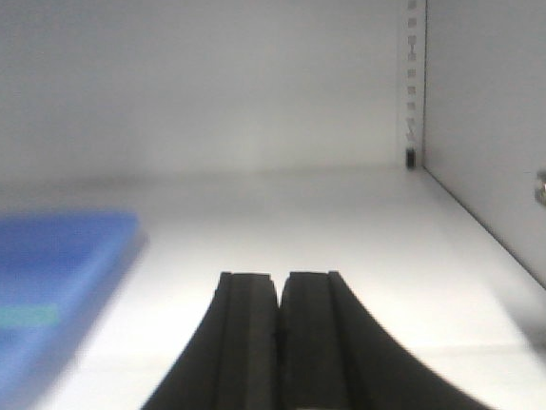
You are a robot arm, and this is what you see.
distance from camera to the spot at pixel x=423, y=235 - 39 cm
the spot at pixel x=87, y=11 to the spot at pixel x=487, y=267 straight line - 50 cm
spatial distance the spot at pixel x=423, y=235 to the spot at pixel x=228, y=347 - 33 cm
